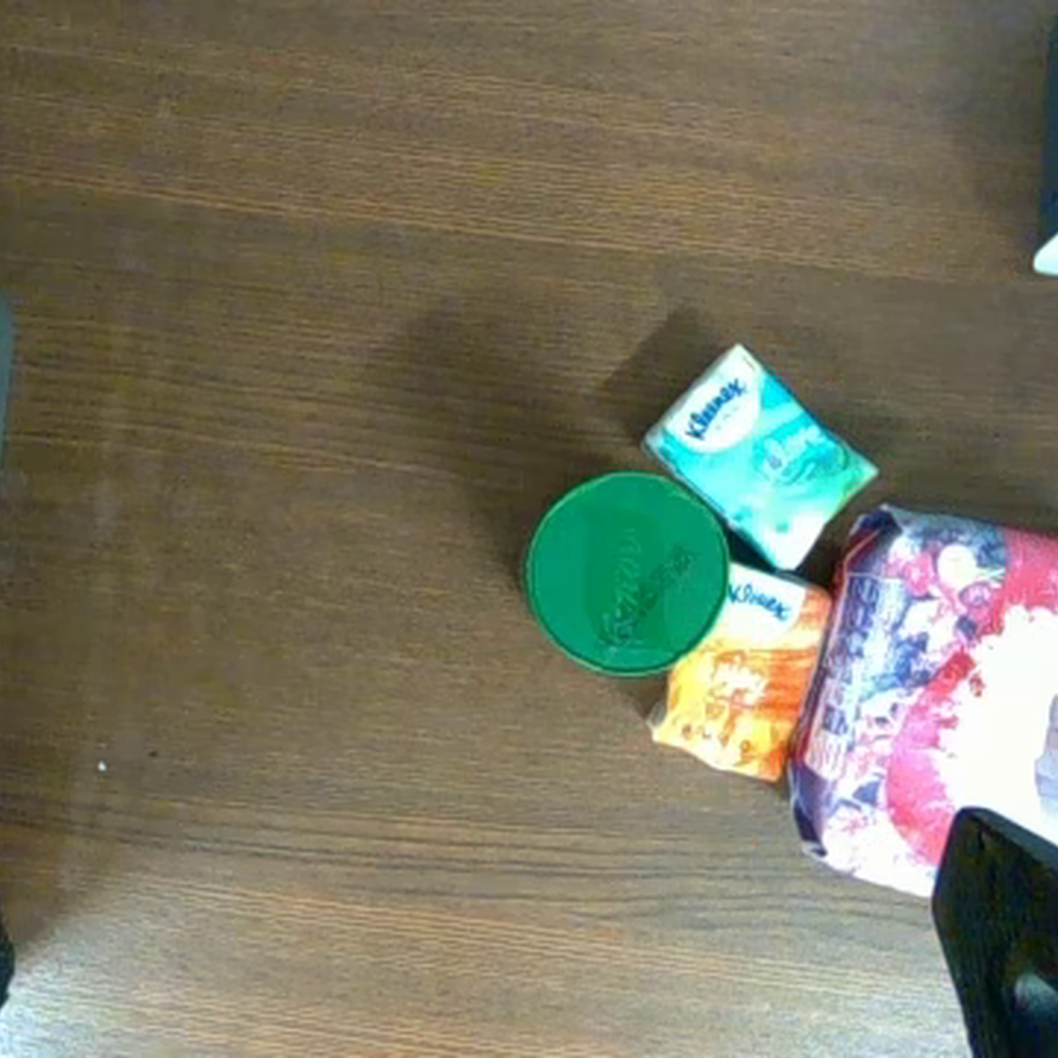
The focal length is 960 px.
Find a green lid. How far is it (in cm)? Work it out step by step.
Pixel: (630, 559)
Edge pixels: (582, 662), (672, 483)
Span in pixels = √((672 − 582)² + (662 − 483)²) = 200 px
True span ≈ 6.5 cm
Depth = focal length × true span / span in pixels = 960 × 6.5 / 200 = 31.2 cm
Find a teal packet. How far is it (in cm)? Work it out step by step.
Pixel: (742, 442)
Edge pixels: (688, 393), (828, 519)
Span in pixels = √((828 − 688)² + (519 − 393)²) = 188 px
True span ≈ 7.0 cm
Depth = focal length × true span / span in pixels = 960 × 7.0 / 188 = 35.7 cm
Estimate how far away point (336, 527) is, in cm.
39.6
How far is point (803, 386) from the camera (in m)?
0.391
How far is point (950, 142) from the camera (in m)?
0.391
